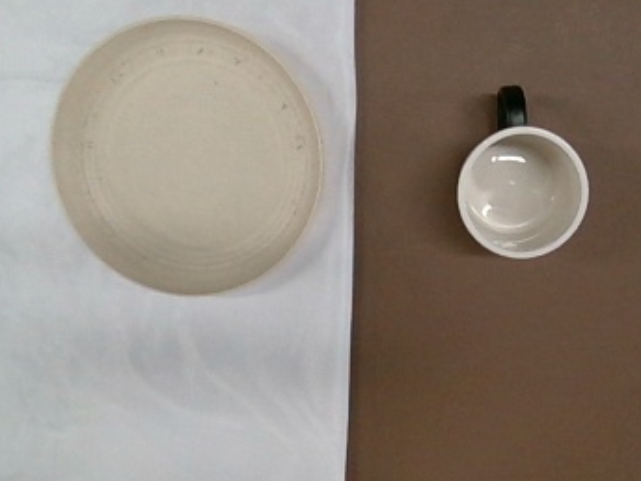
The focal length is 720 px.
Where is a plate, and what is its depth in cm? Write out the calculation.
Position in the image: (189, 146)
Opposite edges: (187, 19), (187, 293)
Apparent size = 293 - 19 = 274 px
Actual size: about 22.5 cm
Distance from the camera = focal length * actual size / apparent size = 720 * 22.5 / 274 = 59.1 cm
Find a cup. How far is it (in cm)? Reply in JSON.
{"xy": [524, 179], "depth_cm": 59.5}
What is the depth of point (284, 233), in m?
0.608
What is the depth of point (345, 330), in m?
0.634
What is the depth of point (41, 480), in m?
0.674
